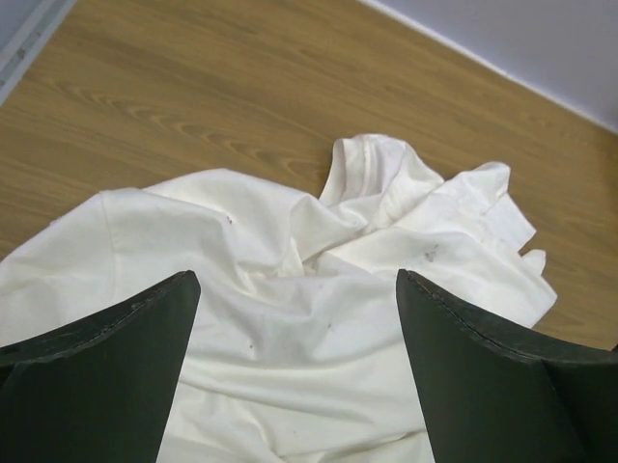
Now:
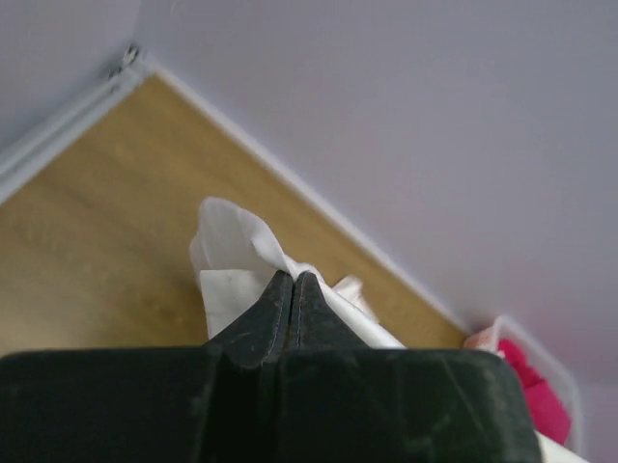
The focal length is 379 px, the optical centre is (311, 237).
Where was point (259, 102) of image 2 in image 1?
out of view
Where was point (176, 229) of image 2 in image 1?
[251, 34]
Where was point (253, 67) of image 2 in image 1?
out of view
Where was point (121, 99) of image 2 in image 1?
out of view
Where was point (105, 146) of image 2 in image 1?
out of view
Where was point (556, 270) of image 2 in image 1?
out of view
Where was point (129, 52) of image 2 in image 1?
out of view
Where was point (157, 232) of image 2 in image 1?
[231, 40]
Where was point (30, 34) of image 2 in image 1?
out of view
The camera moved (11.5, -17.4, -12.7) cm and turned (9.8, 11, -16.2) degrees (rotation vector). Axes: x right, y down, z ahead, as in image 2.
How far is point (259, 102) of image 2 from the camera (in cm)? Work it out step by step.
In image 1: out of view, so can't triangulate
Estimated depth: about 58.4 cm
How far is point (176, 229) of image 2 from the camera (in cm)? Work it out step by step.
In image 1: (251, 34)
Lens distortion: small
With the camera's turn undone = (251, 34) rotated by (-9.8, -11, 16.2) degrees = (231, 87)
Disparity in y = 87 - 229 = -142 px
Pixels from centre = 87 - 237 = -150 px
Depth = (focal length * move down - pixels from centre * move ahead) / disparity = (379 * (-17.4) - (-150) * (-12.7)) / (-142) = (-6594.6 - 1905) / (-142) = -8499.6 / (-142) = 59.9 cm
